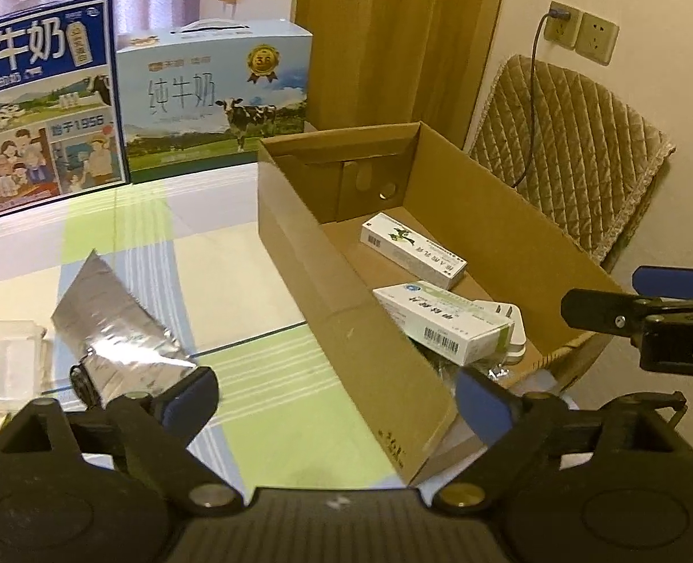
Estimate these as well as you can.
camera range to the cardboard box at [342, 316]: 0.334 m
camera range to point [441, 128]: 0.988 m
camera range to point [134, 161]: 0.538 m
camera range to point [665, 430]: 0.072 m
